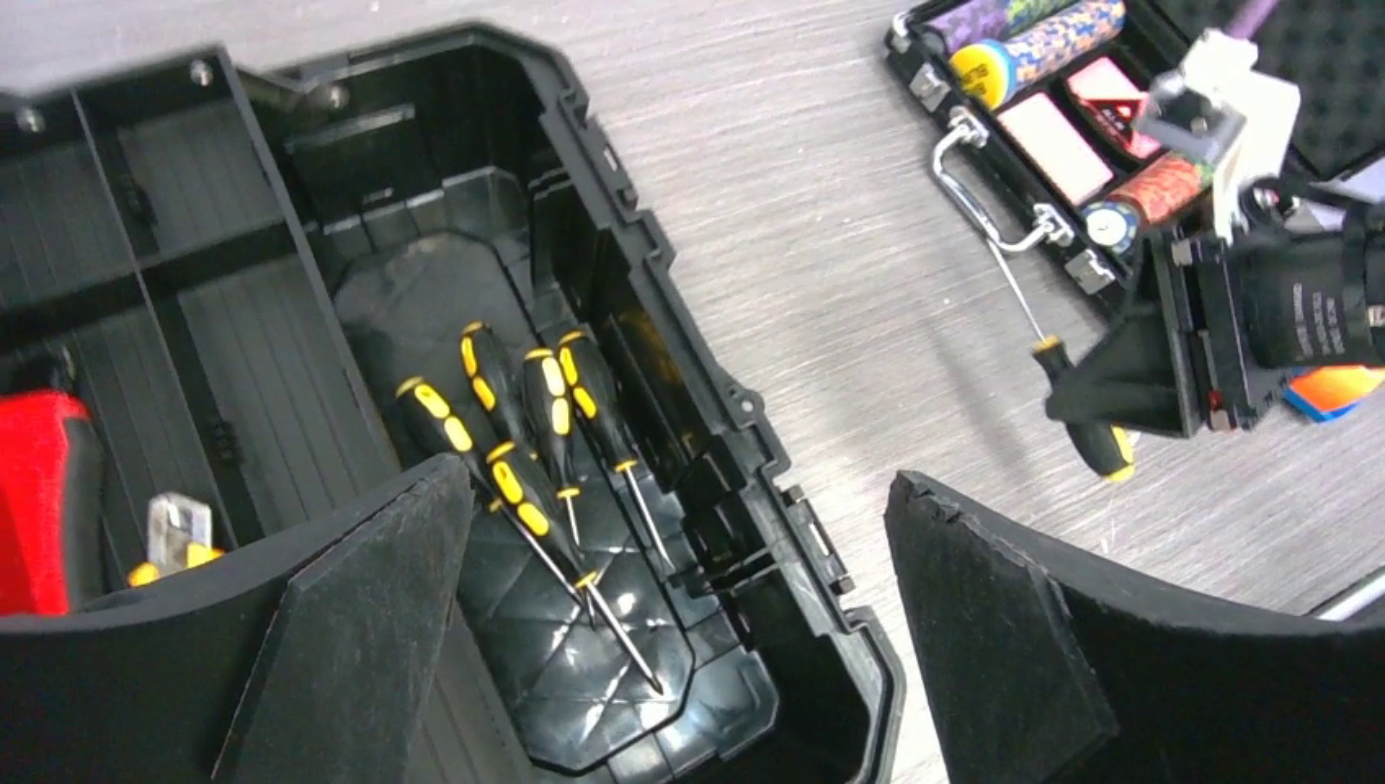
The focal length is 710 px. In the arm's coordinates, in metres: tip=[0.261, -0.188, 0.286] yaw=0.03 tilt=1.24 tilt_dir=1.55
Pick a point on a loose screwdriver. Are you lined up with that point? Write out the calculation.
Loose screwdriver: at (1054, 358)
Spot straight below the gripper: (602, 592)
Gap right in the image ≈ 0.243 m
Gap up in the image ≈ 0.126 m
Image right, in the arm's axes = (cos(yaw), sin(yaw)) = (cos(0.03), sin(0.03)) = (1.000, 0.030)
Image up, in the arm's axes = (-sin(yaw), cos(yaw)) = (-0.030, 1.000)
Move = gap right · image right + gap up · image up = 0.243 · (1.000, 0.030) + 0.126 · (-0.030, 1.000) = (0.239, 0.133) m
Goal = tip + move = (0.261, -0.188) + (0.239, 0.133) = (0.500, -0.055) m
Distance to move = √(0.239² + 0.133²) = 0.274 m
Lined up (within 0.02 m)? 0.274 ≥ 0.02, so no
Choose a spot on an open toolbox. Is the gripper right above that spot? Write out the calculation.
Open toolbox: at (655, 312)
Spot straight below the gripper: (602, 592)
Gap right in the image ≈ 0.014 m
Gap up in the image ≈ 0.124 m
Image right, in the arm's axes = (cos(yaw), sin(yaw)) = (cos(0.03), sin(0.03)) = (1.000, 0.030)
Image up, in the arm's axes = (-sin(yaw), cos(yaw)) = (-0.030, 1.000)
Move = gap right · image right + gap up · image up = 0.014 · (1.000, 0.030) + 0.124 · (-0.030, 1.000) = (0.010, 0.124) m
Goal = tip + move = (0.261, -0.188) + (0.010, 0.124) = (0.271, -0.064) m
Distance to move = √(0.010² + 0.124²) = 0.124 m
Lined up (within 0.02 m)? 0.124 ≥ 0.02, so no
